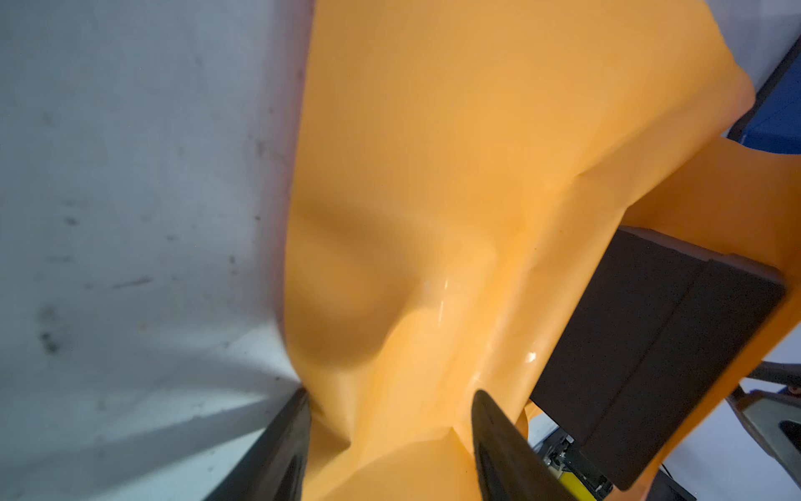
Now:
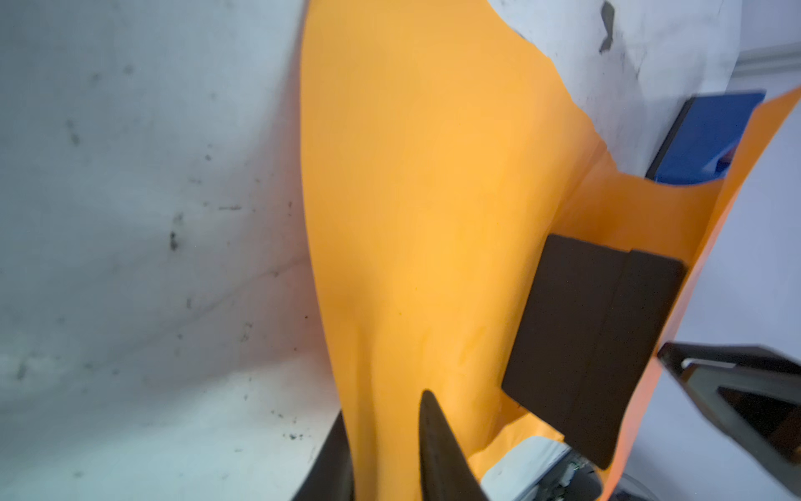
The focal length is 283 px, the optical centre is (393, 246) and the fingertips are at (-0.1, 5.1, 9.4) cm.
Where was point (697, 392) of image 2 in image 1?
[754, 424]
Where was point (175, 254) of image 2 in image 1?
[55, 357]
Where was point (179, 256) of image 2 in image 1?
[62, 357]
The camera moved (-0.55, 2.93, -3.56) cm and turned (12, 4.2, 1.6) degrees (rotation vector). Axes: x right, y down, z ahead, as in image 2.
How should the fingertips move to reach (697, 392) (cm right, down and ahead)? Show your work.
Same point in image 1: (754, 424)
Lens distortion: small
Corrected for the turn = (754, 424) rotated by (-12, -4.2, -1.6) degrees = (761, 486)
Disparity in y = 486 - 392 = 94 px
Pixels from centre = 486 - 246 = 240 px
Depth = (focal length · move down - pixels from centre · move ahead) / disparity = (283 · 2.93 - 240 · (-3.56)) / 94 = (829.19 - (-854.4)) / 94 = 1683.59 / 94 = 17.9 cm
Right of the camera ≈ 19.3 cm
Down from the camera ≈ 8.7 cm
From the fingertips = (right, down, depth) - fingertips = (19.3, 8.7, 17.9) - (-0.1, 5.1, 9.4) = (19.4, 3.6, 8.5) cm
Is that point where the fingertips would close? no
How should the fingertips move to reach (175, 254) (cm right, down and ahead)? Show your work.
Same point in image 1: (55, 357)
Lens distortion: small
Corrected for the turn = (55, 357) rotated by (-12, -4.2, -1.6) degrees = (-46, 463)
Disparity in x = -46 - 175 = -221 px
Pixels from centre = -46 - 393 = -439 px
Depth = (focal length · move right - pixels from centre · move ahead) / disparity = (283 · (-0.55) - (-439) · (-3.56)) / (-221) = (-155.65 - 1562.84) / (-221) = -1718.49 / (-221) = 7.8 cm
Right of the camera = (x - centre x) · depth / focal length = (175 - 393) · 7.8 / 283 = -6.0 cm
Down from the camera = (y - centre y) · depth / focal length = (254 - 246) · 7.8 / 283 = 0.2 cm
From the fingertips = (right, down, depth) - fingertips = (-6.0, 0.2, 7.8) - (-0.1, 5.1, 9.4) = (-5.9, -4.9, -1.6) cm
Is that point where the fingertips would close? no
